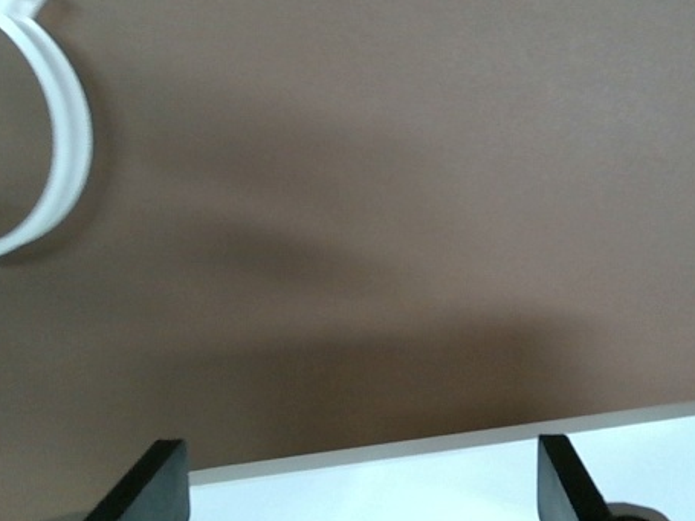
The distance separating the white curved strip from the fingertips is 309mm.
